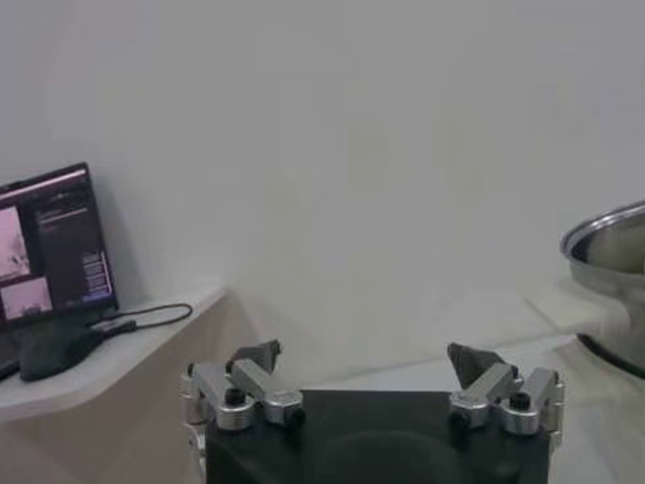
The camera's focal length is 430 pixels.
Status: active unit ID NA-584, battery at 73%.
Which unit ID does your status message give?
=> The unit ID is NA-584.
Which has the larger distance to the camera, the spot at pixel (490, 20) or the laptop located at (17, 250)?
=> The laptop located at (17, 250)
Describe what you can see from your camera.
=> My open gripper is at the bottom of the view, facing a plain, pale wall. On the left, a lit screen sits on a white surface with a dark object and a cable beside it. On the right, part of a shiny, rounded metal object with a rim is visible at the edge.
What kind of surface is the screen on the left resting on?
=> A white shelf or tabletop
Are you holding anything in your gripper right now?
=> No, nothing can be seen between my gripper's two open fingers.
